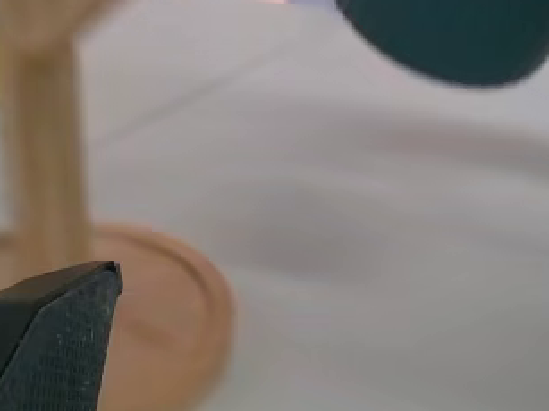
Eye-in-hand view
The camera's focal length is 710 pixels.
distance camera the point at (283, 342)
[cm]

Close to 26.8 cm.

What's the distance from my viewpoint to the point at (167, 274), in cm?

Roughly 28.4 cm from the viewpoint.

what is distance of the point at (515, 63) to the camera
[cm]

Approximately 19.7 cm.

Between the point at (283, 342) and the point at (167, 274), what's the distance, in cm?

Straight line: 5.5 cm.

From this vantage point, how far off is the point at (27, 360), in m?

It's 0.071 m away.

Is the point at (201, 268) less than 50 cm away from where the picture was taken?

yes

